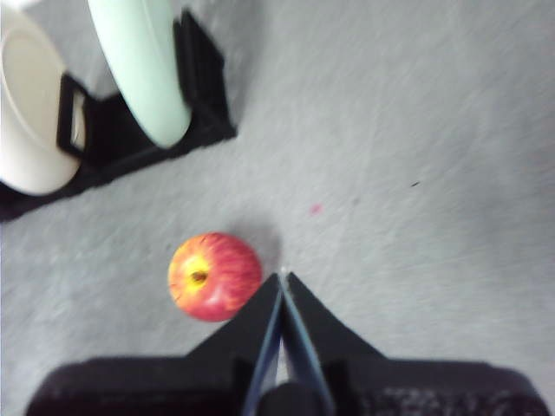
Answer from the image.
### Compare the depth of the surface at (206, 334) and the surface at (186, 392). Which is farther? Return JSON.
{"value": "surface at (206, 334)"}

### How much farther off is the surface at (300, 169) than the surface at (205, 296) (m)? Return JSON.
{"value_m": 0.079}

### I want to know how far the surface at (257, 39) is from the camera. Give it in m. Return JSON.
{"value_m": 0.458}

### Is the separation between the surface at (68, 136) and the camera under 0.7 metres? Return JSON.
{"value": true}

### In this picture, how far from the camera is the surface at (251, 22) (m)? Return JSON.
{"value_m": 0.471}

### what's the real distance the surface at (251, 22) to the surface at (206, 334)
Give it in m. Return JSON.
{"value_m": 0.358}

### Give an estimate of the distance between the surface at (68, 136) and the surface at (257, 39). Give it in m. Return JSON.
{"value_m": 0.236}

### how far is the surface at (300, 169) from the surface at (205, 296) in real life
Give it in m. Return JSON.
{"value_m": 0.153}

